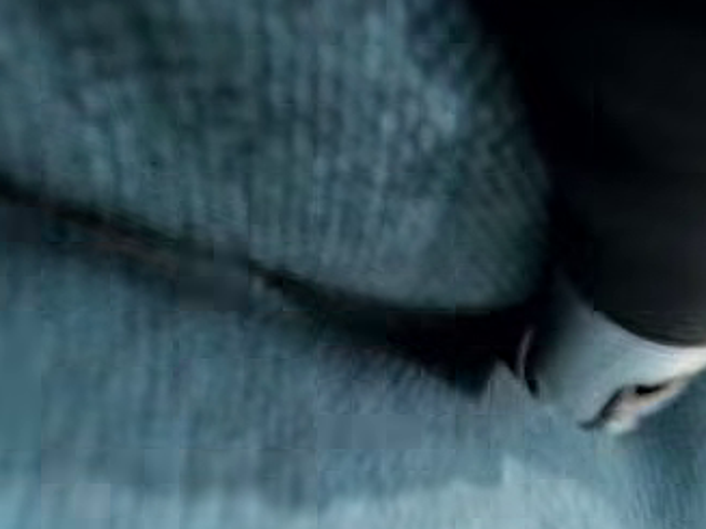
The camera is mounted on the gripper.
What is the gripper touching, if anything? Apparently the blue-grey fabric
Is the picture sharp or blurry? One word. Blurry
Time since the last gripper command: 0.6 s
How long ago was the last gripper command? 0.6 seconds
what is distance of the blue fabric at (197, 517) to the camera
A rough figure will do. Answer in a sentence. It's about 8 cm away.
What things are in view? Blue-grey ribbed fabric with a dark fold or gap across it, and a black and pale grey object at the right edge.
